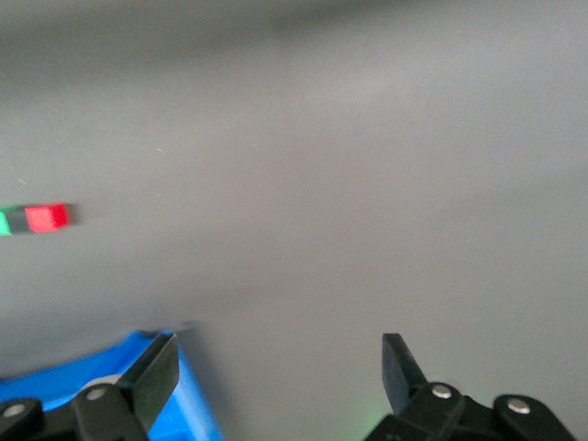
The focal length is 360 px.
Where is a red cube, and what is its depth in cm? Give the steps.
Pixel: (43, 218)
Edges: (45, 205), (48, 232)
Apparent span = √((48 − 45)² + (232 − 205)²) = 27 px
Physical span ≈ 4.0 cm
Depth = focal length × physical span / apparent span = 360 × 4.0 / 27 = 53.3 cm
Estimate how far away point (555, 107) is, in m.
0.557
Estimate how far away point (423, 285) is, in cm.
63.0
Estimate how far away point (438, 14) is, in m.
0.511
